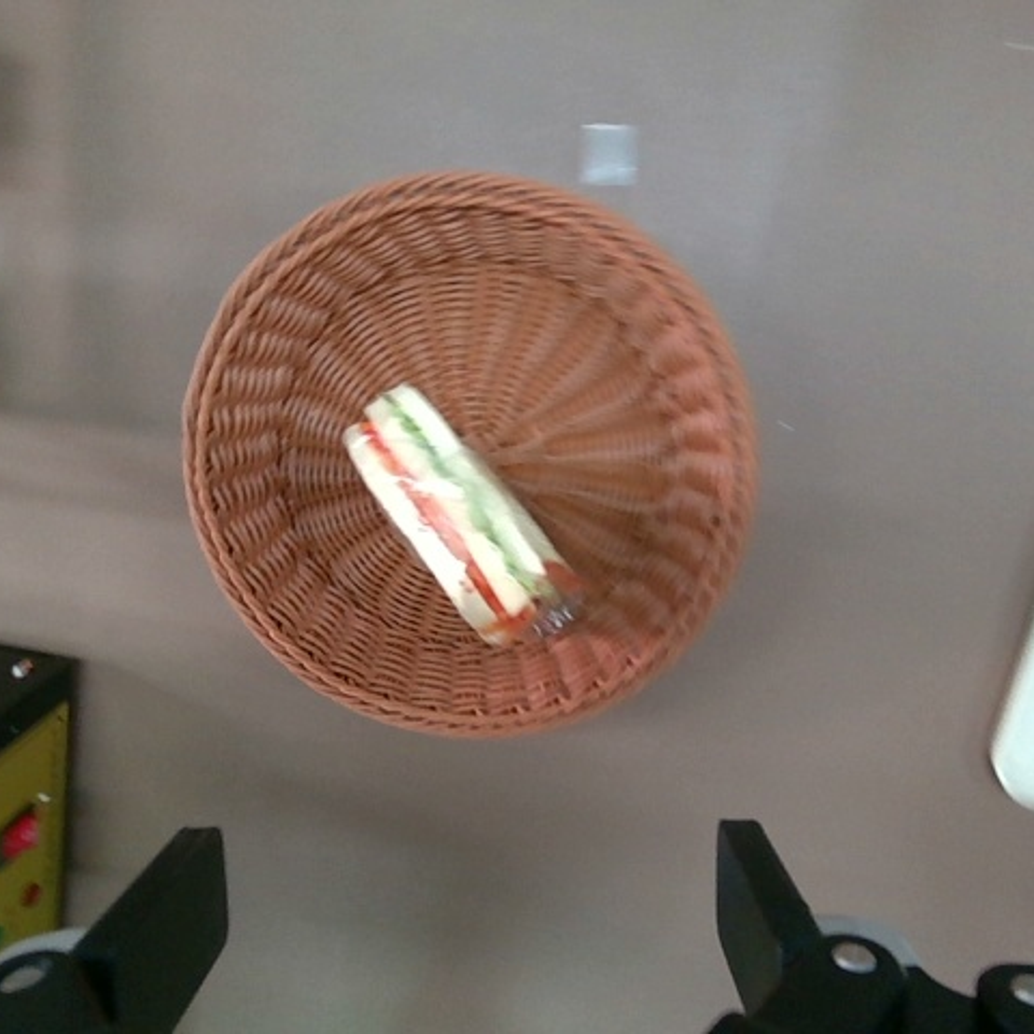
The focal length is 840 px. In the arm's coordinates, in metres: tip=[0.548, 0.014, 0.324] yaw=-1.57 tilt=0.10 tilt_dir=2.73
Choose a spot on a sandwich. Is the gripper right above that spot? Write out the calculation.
Sandwich: at (457, 520)
Where the gripper would land: (519, 506)
Gap right in the picture ≈ -0.029 m
Gap up in the picture ≈ -0.005 m
Picture right, in the arm's axes = (cos(yaw), sin(yaw)) = (cos(-1.57), sin(-1.57)) = (0.001, -1.000)
Picture up, in the arm's axes = (-sin(yaw), cos(yaw)) = (1.000, 0.001)
Move = gap right × picture right + gap up × picture up = -0.029 × (0.001, -1.000) + (-0.005) × (1.000, 0.001) = (-0.005, 0.029) m
New position = tip + move = (0.548, 0.014) + (-0.005, 0.029) = (0.543, 0.043) m
Distance to move = √((-0.005)² + 0.029²) = 0.029 m
Lined up (within 0.02 m)? 0.029 ≥ 0.02, so no
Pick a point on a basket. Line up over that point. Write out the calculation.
Basket: at (296, 367)
Where the gripper would land: (519, 506)
Gap right in the picture ≈ -0.125 m
Gap up in the picture ≈ 0.062 m
Picture right, in the arm's axes = (cos(yaw), sin(yaw)) = (cos(-1.57), sin(-1.57)) = (0.001, -1.000)
Picture up, in the arm's axes = (-sin(yaw), cos(yaw)) = (1.000, 0.001)
Move = gap right × picture right + gap up × picture up = -0.125 × (0.001, -1.000) + 0.062 × (1.000, 0.001) = (0.062, 0.125) m
New position = tip + move = (0.548, 0.014) + (0.062, 0.125) = (0.610, 0.139) m
Distance to move = √(0.062² + 0.125²) = 0.140 m
Lined up before moving (within 0.02 m)? 0.140 ≥ 0.02, so no
